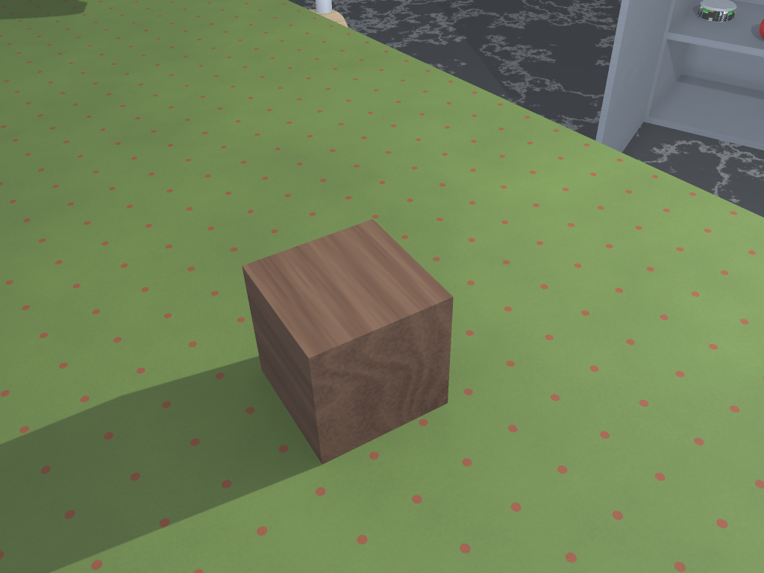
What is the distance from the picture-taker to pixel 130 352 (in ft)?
0.70

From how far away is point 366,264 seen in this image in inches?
7.18

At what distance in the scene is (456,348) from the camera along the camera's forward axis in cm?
21.3

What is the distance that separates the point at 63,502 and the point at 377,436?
0.257 ft

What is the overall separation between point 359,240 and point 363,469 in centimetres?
5.9

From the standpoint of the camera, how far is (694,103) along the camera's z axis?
6.348 feet

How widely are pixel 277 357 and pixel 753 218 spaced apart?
0.18m

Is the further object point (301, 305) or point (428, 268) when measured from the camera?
point (428, 268)

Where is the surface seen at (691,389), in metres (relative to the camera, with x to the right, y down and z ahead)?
(0.085, 0.028, 0.198)

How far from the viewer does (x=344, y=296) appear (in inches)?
6.81

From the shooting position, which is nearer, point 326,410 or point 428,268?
point 326,410

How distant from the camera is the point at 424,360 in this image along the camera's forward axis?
0.18 metres

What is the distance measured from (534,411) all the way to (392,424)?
39 millimetres

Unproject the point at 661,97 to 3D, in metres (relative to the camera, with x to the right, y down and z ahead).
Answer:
(0.753, -0.510, 1.941)

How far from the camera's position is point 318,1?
4.121 feet

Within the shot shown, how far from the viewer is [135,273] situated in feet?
0.80

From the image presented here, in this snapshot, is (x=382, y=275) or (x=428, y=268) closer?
(x=382, y=275)

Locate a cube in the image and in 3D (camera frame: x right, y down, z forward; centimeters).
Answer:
[351, 336], at (-0.7, 1.1, 16.3)
